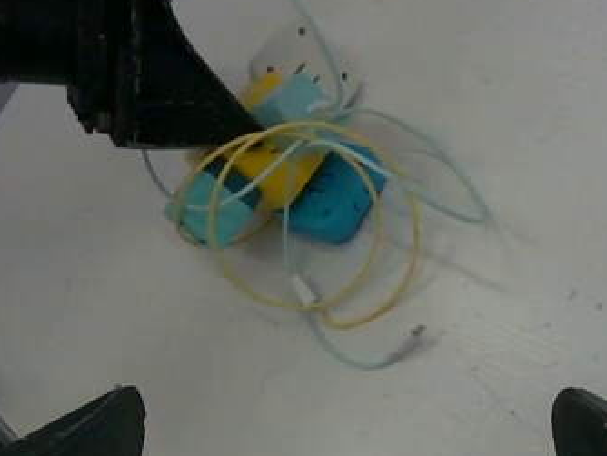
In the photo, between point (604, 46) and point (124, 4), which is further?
point (604, 46)

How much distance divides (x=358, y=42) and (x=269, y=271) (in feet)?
0.589

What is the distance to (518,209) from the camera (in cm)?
39.6

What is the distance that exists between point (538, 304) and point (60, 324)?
1.243 feet

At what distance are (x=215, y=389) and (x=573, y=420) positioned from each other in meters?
0.351

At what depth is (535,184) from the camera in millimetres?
398

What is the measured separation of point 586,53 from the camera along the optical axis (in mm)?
419

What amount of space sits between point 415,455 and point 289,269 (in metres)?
0.155

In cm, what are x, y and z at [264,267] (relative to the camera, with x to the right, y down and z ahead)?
(-2.6, 2.7, 48.0)

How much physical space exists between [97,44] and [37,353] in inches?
11.81

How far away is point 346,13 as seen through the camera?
550 mm

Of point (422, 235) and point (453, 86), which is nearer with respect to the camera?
point (422, 235)

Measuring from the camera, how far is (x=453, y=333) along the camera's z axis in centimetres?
38.3

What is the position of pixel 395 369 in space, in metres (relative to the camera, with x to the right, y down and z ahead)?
(0.051, 0.079, 0.392)

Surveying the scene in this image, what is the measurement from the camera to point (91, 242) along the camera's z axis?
0.598 m

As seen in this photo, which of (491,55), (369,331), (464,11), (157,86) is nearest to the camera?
(157,86)

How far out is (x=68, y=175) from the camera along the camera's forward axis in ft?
2.164

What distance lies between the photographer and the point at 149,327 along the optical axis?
20.26 inches

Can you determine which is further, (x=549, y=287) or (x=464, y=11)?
(x=464, y=11)

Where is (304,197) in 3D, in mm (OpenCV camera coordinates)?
(1, -18, 453)

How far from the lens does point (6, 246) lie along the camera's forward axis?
0.665 m

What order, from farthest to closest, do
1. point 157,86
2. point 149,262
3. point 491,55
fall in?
point 149,262 > point 491,55 > point 157,86

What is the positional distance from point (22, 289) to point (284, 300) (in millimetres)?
279
